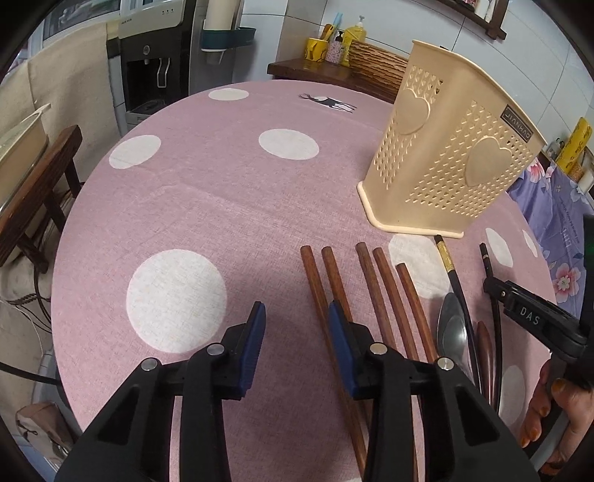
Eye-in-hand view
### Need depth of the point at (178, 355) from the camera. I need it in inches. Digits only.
4.2

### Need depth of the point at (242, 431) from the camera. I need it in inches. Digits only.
3.5

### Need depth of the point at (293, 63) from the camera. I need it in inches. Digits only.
22.8

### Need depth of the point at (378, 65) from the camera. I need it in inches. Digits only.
18.6

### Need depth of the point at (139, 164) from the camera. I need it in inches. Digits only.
7.2

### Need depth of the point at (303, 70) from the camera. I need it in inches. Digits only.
20.6

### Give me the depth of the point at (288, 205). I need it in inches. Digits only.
7.2

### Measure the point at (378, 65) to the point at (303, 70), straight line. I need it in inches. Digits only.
8.9

